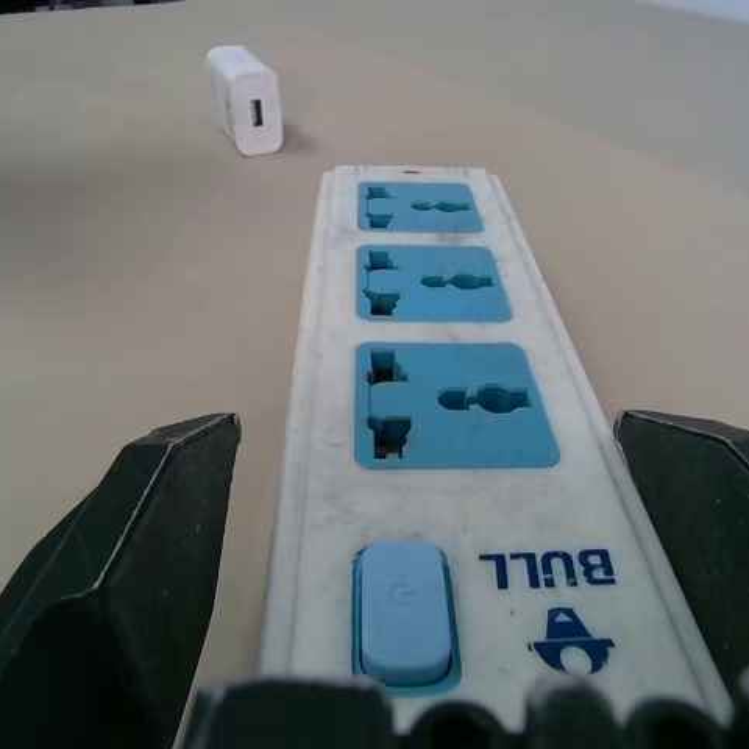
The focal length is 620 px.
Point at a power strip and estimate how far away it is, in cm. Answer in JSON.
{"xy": [467, 553], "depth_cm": 8.1}
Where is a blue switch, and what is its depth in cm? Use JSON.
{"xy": [404, 623], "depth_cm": 7.1}
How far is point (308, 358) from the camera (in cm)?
11.2
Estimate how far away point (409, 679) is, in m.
0.068
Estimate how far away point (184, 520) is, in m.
0.078
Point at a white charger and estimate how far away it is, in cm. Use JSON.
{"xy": [241, 81], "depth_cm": 26.4}
